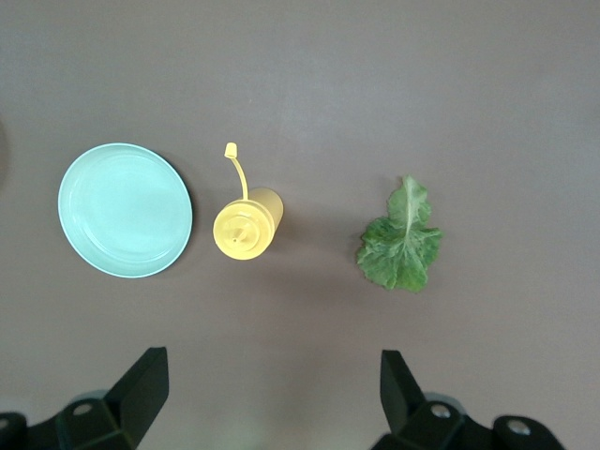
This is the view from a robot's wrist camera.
### Give the depth of the spot at [485, 238] relative to the camera.
The camera is 536 millimeters from the spot at [485, 238].

### The lettuce — depth?
It's about 527 millimeters away.

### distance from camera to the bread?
I can't see the bread here.

### Estimate how far from the lens the spot at [500, 154] is.
Roughly 511 millimeters from the viewpoint.

